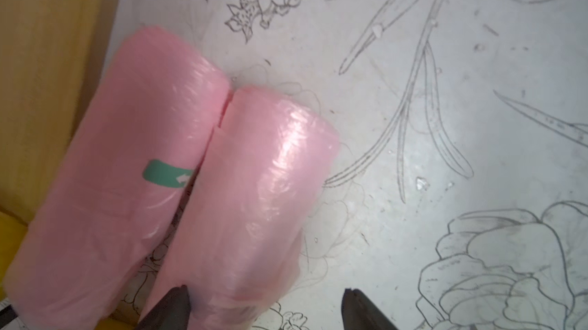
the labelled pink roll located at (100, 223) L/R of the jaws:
left
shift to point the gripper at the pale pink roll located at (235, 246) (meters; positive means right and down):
-0.013, -0.021
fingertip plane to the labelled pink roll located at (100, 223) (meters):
0.017
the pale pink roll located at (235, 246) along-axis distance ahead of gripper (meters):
0.007
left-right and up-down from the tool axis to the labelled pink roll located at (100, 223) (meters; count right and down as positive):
-0.072, -0.024
